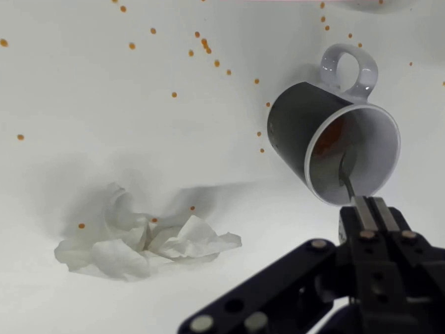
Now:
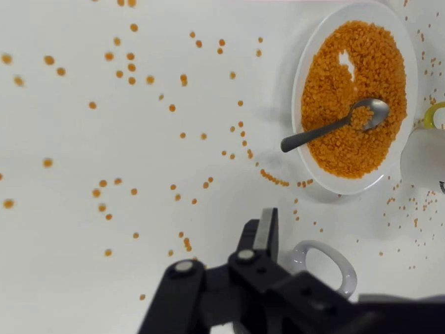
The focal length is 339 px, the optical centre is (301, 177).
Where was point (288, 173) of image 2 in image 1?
out of view
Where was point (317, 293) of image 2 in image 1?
on the gripper
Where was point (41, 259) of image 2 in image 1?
[77, 44]
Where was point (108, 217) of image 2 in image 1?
[122, 7]
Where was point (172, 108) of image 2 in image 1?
out of view
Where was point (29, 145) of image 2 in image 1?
out of view
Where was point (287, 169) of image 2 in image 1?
out of view
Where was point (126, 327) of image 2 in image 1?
[166, 119]
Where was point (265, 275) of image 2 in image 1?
on the gripper
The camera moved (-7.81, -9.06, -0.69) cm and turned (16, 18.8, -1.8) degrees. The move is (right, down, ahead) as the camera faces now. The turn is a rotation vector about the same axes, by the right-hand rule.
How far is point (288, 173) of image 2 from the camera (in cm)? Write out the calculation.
In image 1: out of view, so can't triangulate
Estimated depth ~ 32.0 cm
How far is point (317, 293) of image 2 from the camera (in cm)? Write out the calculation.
In image 1: it moves with the camera, so can't triangulate
Estimated depth ~ 9.1 cm
